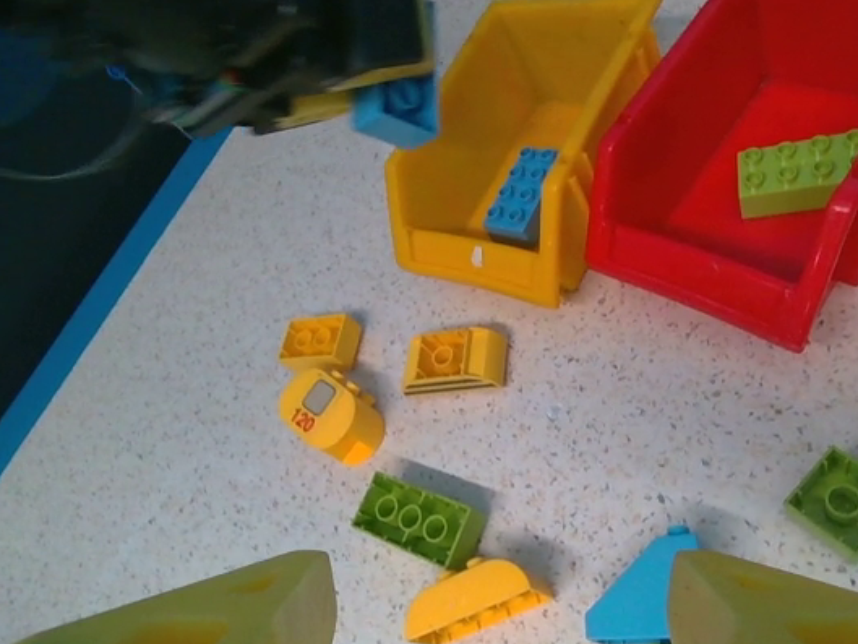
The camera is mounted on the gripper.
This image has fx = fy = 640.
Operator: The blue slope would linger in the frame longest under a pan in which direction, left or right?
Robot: right
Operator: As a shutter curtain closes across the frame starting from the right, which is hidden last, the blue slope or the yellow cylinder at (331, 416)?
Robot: the yellow cylinder
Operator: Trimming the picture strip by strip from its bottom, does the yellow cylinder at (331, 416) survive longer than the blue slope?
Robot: yes
